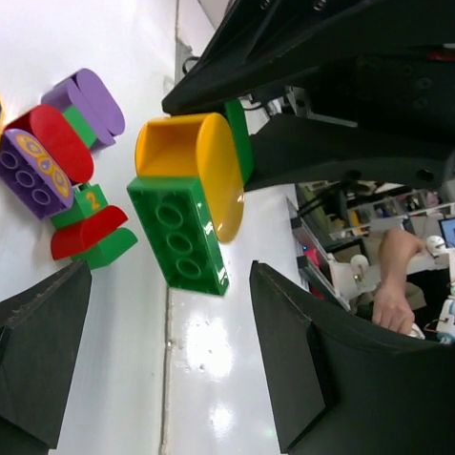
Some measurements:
The lateral move that lines the hand up with the small green brick seen at x=72, y=115 is 7.9 cm to the left.
For the fingertips to be even with the green square plastic brick seen at x=170, y=206, the arm must advance 1.9 cm.
The straight-line distance between the gripper tips and the purple brick seen at x=24, y=164 is 14.8 cm.
